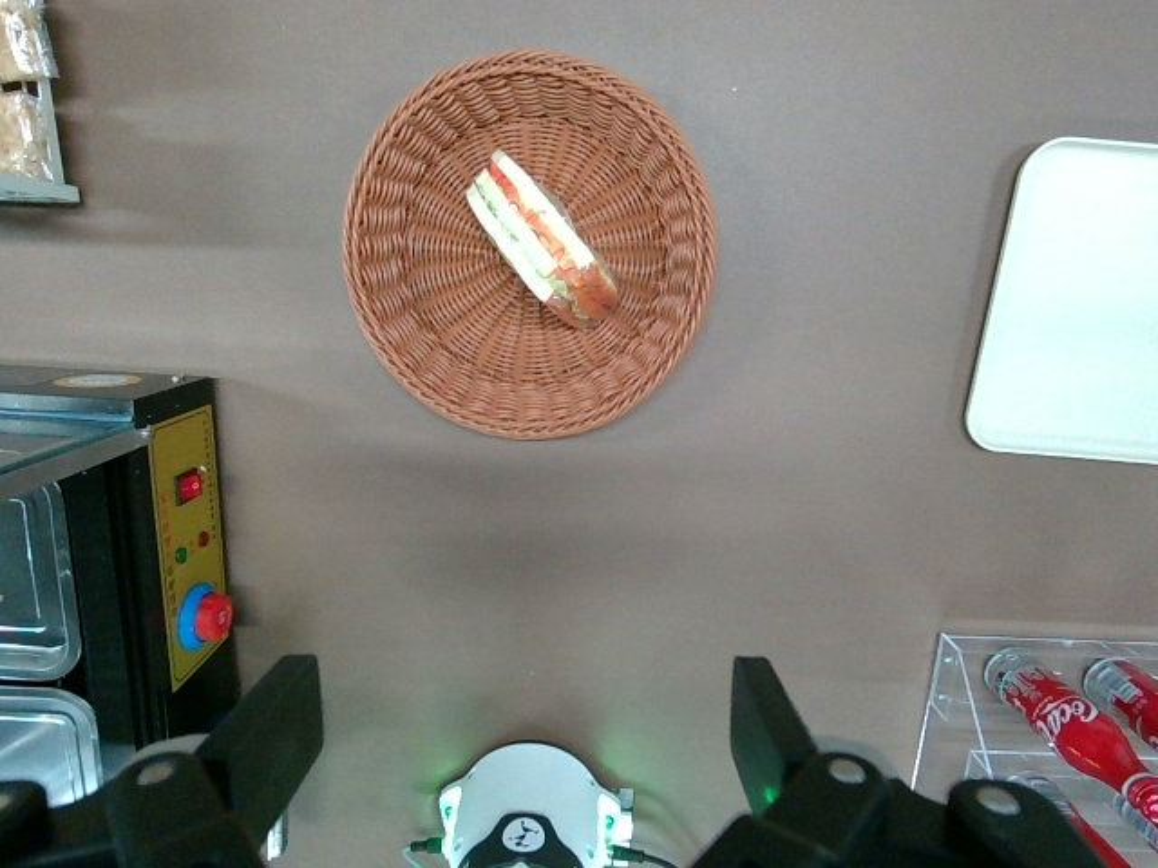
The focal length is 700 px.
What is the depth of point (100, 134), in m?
0.58
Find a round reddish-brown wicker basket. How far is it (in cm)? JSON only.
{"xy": [447, 315], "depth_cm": 60.4}
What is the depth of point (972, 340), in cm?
61.4
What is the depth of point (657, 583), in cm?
67.5
